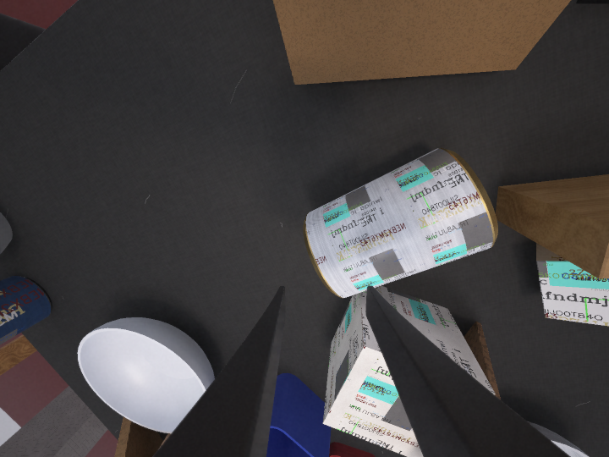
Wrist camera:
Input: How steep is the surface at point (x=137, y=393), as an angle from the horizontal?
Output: 56°.
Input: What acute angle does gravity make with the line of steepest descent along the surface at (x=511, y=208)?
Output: 0°.
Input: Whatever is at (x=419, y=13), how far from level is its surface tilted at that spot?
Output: 57°.
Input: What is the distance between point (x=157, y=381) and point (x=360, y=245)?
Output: 0.387 m.
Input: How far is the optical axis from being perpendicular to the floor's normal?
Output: 66°.
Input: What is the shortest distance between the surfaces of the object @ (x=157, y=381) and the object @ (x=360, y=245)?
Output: 0.194 m.
